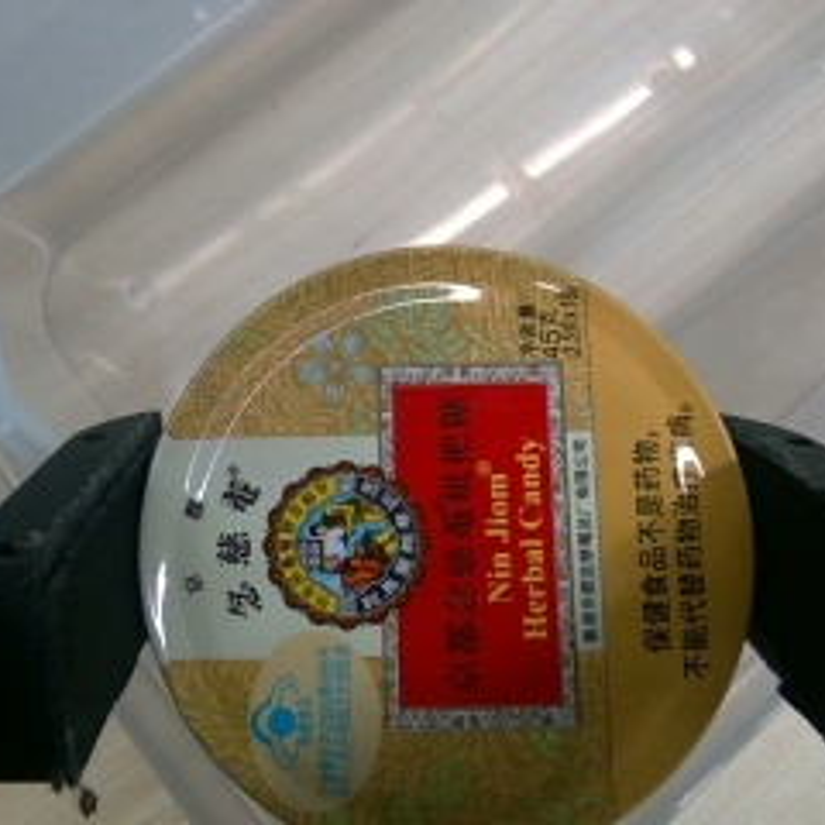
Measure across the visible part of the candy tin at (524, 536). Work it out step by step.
Real span: about 6.6 cm
Edges: (146, 536), (747, 536)
Span in pixels = 747 - 146 = 601 px
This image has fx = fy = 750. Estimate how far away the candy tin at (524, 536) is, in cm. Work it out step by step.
Distance from the camera = focal length * real span / span in pixels = 750 * 6.6 / 601 = 8.2 cm
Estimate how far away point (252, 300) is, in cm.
22.0
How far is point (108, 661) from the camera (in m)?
0.078
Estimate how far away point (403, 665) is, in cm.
7.8
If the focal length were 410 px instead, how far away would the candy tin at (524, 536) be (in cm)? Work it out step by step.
Distance from the camera = focal length * real span / span in pixels = 410 * 6.6 / 601 = 4.5 cm
